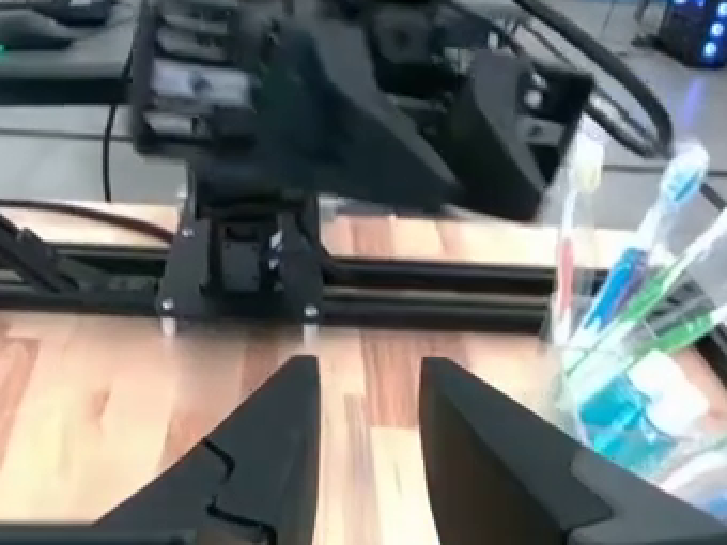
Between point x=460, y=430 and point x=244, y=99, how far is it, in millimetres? Around 176 mm.
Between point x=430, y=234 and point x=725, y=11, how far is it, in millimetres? Around 4493 mm.
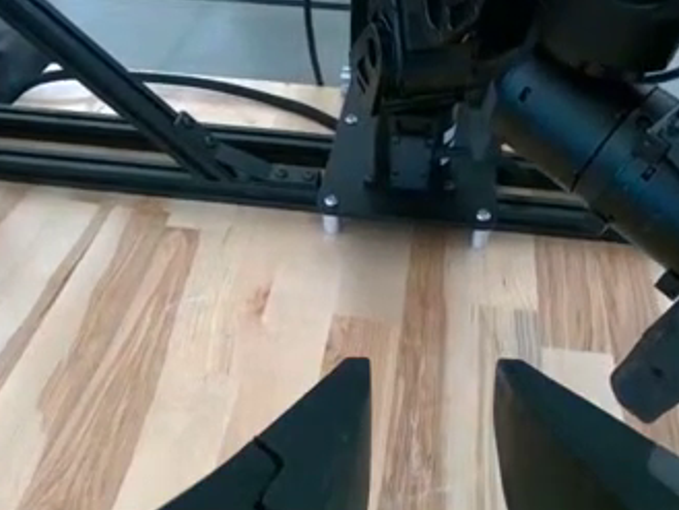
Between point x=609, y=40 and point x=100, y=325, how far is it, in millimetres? Around 332 mm.
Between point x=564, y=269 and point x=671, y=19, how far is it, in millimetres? Around 259 mm.
